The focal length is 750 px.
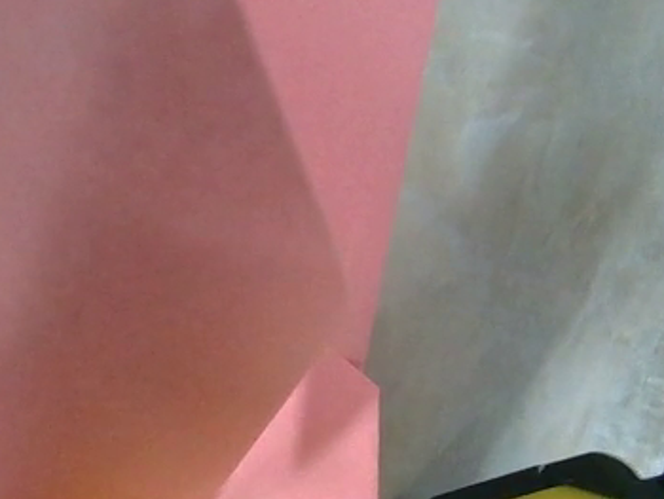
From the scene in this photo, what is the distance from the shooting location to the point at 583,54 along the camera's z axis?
0.161m

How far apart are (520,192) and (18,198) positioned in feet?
0.362

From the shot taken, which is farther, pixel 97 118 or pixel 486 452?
pixel 486 452

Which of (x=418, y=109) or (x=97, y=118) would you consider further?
(x=418, y=109)

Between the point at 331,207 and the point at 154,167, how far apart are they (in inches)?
1.23

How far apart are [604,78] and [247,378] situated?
11.9 centimetres

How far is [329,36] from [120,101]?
0.105 ft

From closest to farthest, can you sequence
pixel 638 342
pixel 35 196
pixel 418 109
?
pixel 35 196 → pixel 418 109 → pixel 638 342

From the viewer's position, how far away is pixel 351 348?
0.115m

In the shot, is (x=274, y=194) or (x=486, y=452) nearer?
(x=274, y=194)

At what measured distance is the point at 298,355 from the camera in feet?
0.329

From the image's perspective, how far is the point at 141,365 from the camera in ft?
0.257

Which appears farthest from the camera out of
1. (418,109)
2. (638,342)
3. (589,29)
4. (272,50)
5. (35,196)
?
(638,342)

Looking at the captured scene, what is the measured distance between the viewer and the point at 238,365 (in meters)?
0.090

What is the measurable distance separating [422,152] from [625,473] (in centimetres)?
7.0

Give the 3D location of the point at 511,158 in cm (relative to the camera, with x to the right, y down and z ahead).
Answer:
(3.2, -1.6, 14.6)

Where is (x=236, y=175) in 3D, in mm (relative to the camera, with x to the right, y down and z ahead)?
(-11, -8, 84)

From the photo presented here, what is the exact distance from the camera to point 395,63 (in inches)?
4.13

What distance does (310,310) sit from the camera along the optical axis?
10.0 centimetres

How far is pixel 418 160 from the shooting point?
119 millimetres

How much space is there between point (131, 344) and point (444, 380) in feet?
0.273

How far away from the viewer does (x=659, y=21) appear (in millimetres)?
195

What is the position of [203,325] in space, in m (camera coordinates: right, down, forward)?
(-0.015, 0.009, 0.085)
